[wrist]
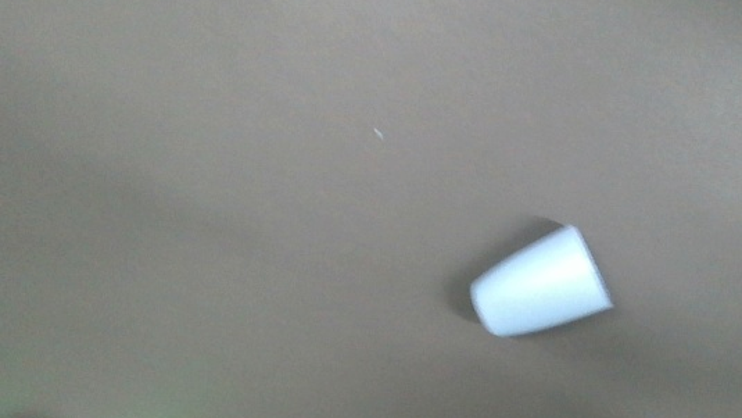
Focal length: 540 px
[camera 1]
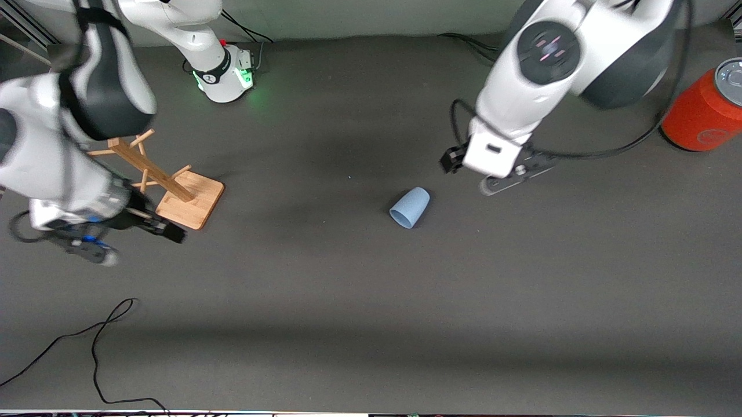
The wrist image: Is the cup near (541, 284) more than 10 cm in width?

no

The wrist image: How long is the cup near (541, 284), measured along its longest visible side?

11.9 cm

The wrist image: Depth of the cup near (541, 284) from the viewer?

47.6 cm

